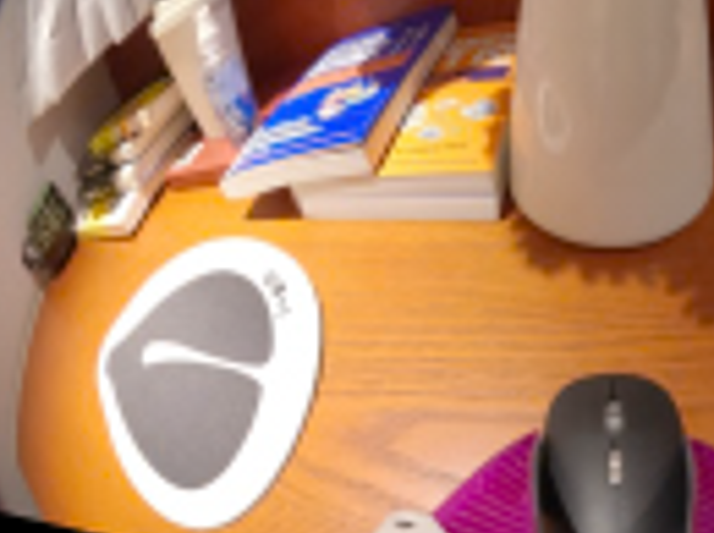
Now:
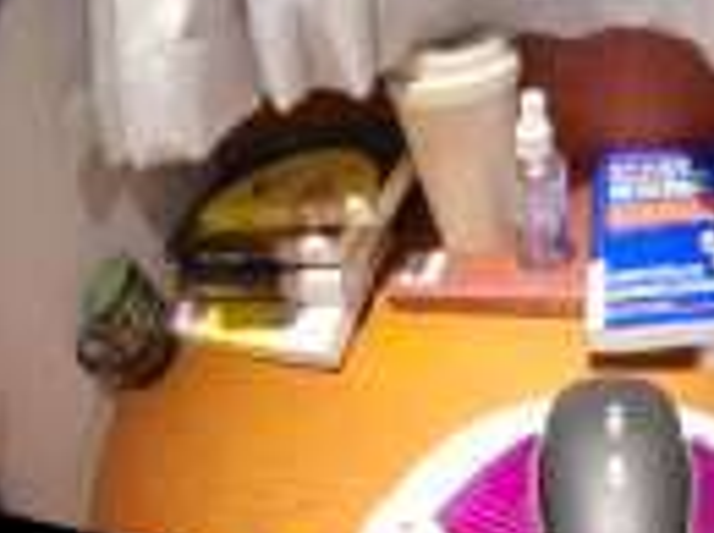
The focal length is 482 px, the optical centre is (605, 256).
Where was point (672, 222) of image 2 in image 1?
[324, 86]
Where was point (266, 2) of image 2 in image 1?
[83, 5]
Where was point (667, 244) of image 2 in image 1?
[304, 104]
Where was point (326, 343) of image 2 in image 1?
[125, 216]
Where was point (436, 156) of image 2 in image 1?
[175, 68]
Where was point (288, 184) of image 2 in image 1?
[129, 109]
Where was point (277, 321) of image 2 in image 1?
[112, 208]
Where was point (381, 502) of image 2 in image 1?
[119, 320]
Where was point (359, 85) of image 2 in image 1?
[118, 35]
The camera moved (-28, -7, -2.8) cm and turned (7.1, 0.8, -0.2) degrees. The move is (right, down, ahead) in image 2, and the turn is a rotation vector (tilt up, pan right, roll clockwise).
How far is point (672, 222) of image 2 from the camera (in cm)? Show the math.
Same point in image 1: (324, 86)
Lens distortion: too large to triangulate
Depth ≈ 35.6 cm
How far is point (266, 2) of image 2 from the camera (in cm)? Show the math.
Same point in image 1: (83, 5)
Lens distortion: too large to triangulate
Depth ≈ 17.6 cm
